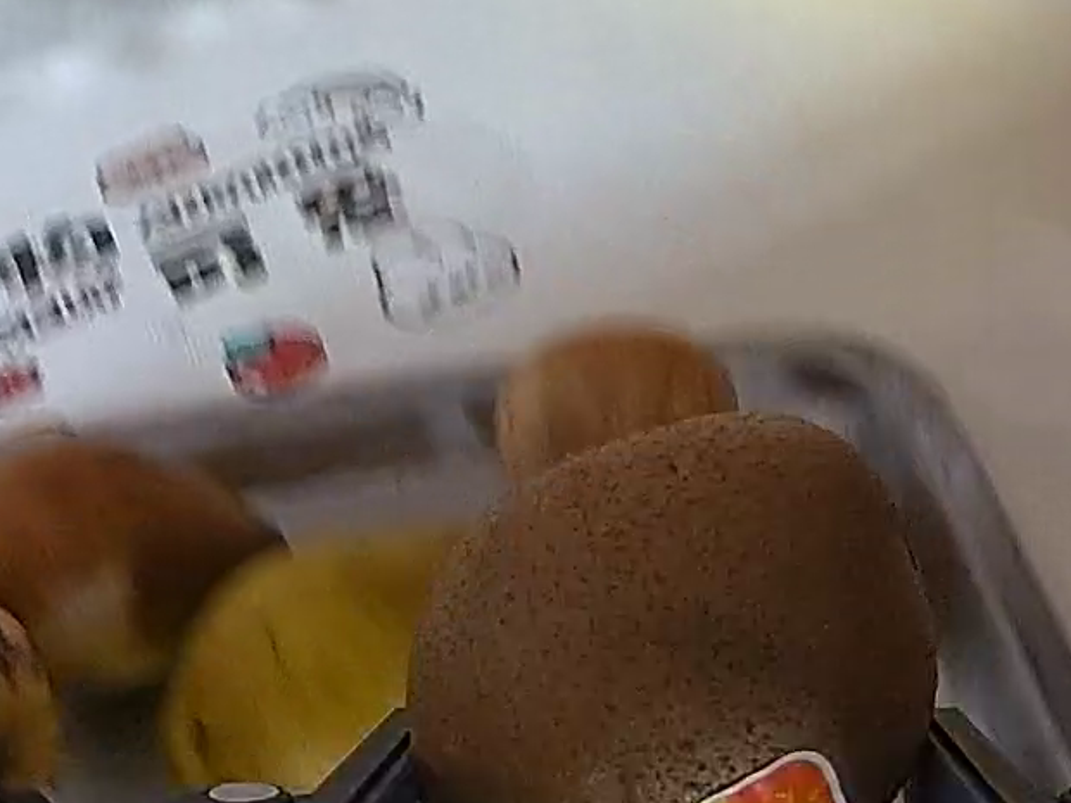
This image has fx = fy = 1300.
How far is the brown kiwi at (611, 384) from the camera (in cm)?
26.5
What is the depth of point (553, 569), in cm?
12.2
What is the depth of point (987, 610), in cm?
24.4
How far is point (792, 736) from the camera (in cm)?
11.7
